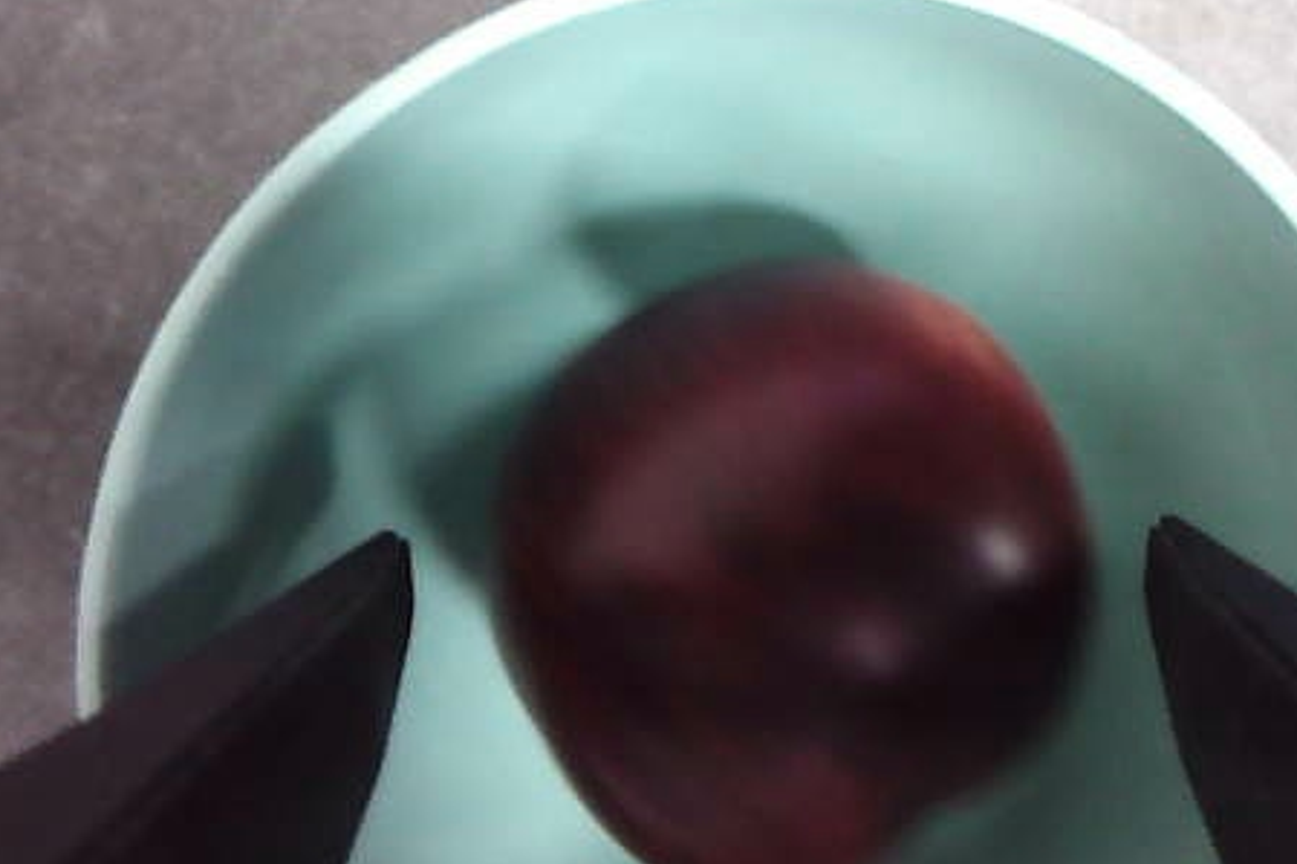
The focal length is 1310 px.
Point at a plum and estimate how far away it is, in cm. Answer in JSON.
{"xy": [792, 576], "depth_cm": 11.1}
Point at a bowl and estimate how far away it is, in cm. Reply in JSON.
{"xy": [1197, 304], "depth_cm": 14.0}
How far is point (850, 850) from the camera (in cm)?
11.6
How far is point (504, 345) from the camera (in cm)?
15.9
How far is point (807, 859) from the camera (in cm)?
11.6
